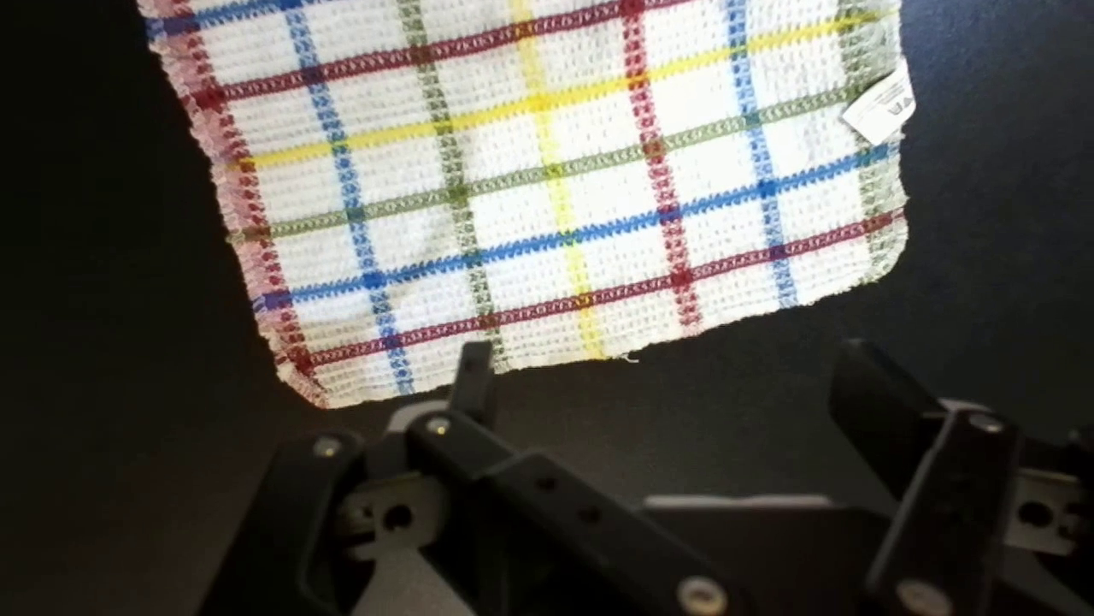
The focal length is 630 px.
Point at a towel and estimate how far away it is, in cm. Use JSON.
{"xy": [547, 187], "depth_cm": 26.2}
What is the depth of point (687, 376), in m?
0.290
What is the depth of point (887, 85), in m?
0.248
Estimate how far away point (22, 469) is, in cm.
28.4
